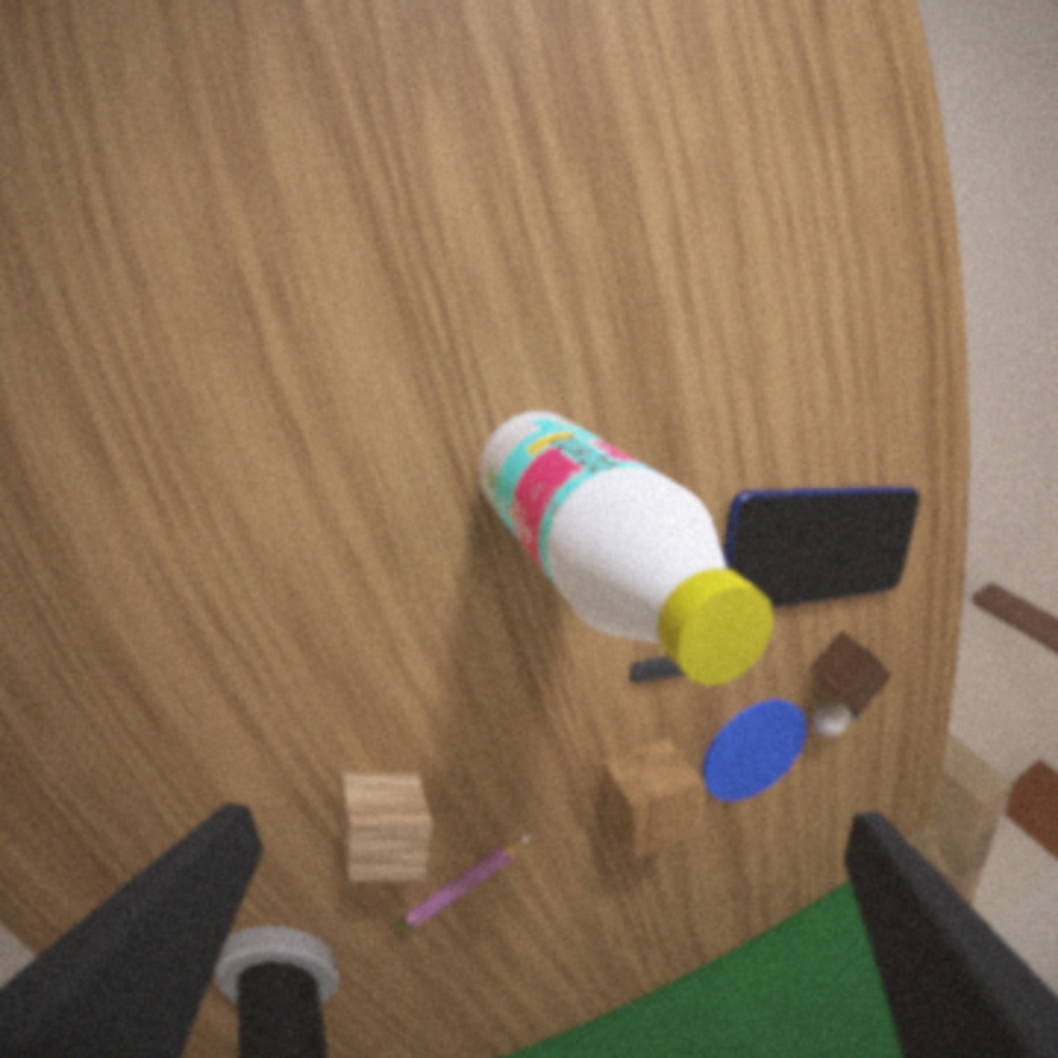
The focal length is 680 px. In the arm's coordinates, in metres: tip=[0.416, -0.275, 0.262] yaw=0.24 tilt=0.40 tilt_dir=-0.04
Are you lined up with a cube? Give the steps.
Cube: at (383, 827)
Spot straight below the gripper: (390, 475)
Offset right in the image ≈ -0.036 m
Offset up in the image ≈ -0.171 m
Image right, in the arm's axes = (cos(yaw), sin(yaw)) = (cos(0.24), sin(0.24)) = (0.971, 0.238)
Image up, in the arm's axes = (-sin(yaw), cos(yaw)) = (-0.238, 0.971)
Move = offset right × image right + offset up × image up = -0.036 × (0.971, 0.238) + (-0.171) × (-0.238, 0.971) = (0.006, -0.175) m
Target = tip + move = (0.416, -0.275) + (0.006, -0.175) = (0.422, -0.450) m
Distance to move = √(0.006² + (-0.175)²) = 0.175 m
Lined up (within 0.02 m)? 0.175 ≥ 0.02, so no
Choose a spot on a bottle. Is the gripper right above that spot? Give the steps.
Bottle: at (624, 545)
Spot straight below the gripper: (390, 475)
Offset right in the image ≈ 0.056 m
Offset up in the image ≈ 0.009 m, after correcting for the viewing angle (in raw pixels, the point is below the landing spot)
Image right, in the arm's axes = (cos(yaw), sin(yaw)) = (cos(0.24), sin(0.24)) = (0.971, 0.238)
Image up, in the arm's axes = (-sin(yaw), cos(yaw)) = (-0.238, 0.971)
Move = offset right × image right + offset up × image up = 0.056 × (0.971, 0.238) + 0.009 × (-0.238, 0.971) = (0.052, 0.022) m
Target = tip + move = (0.416, -0.275) + (0.052, 0.022) = (0.468, -0.253) m
Distance to move = √(0.052² + 0.022²) = 0.056 m
Lined up (within 0.02 m)? 0.056 ≥ 0.02, so no
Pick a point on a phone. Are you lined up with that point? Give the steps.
Phone: at (821, 542)
Spot straight below the gripper: (390, 475)
Offset right in the image ≈ 0.251 m
Offset up in the image ≈ -0.071 m
Image right, in the arm's axes = (cos(yaw), sin(yaw)) = (cos(0.24), sin(0.24)) = (0.971, 0.238)
Image up, in the arm's axes = (-sin(yaw), cos(yaw)) = (-0.238, 0.971)
Move = offset right × image right + offset up × image up = 0.251 × (0.971, 0.238) + (-0.071) × (-0.238, 0.971) = (0.261, -0.009) m
Target = tip + move = (0.416, -0.275) + (0.261, -0.009) = (0.677, -0.284) m
Distance to move = √(0.261² + (-0.009)²) = 0.261 m
Lined up (within 0.02 m)? 0.261 ≥ 0.02, so no
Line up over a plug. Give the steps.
Plug: at (653, 668)
Spot straight below the gripper: (390, 475)
Offset right in the image ≈ 0.137 m
Offset up in the image ≈ -0.135 m
Image right, in the arm's axes = (cos(yaw), sin(yaw)) = (cos(0.24), sin(0.24)) = (0.971, 0.238)
Image up, in the arm's axes = (-sin(yaw), cos(yaw)) = (-0.238, 0.971)
Move = offset right × image right + offset up × image up = 0.137 × (0.971, 0.238) + (-0.135) × (-0.238, 0.971) = (0.165, -0.098) m
Target = tip + move = (0.416, -0.275) + (0.165, -0.098) = (0.581, -0.373) m
Distance to move = √(0.165² + (-0.098)²) = 0.192 m
Already lined up (within 0.02 m)? 0.192 ≥ 0.02, so no
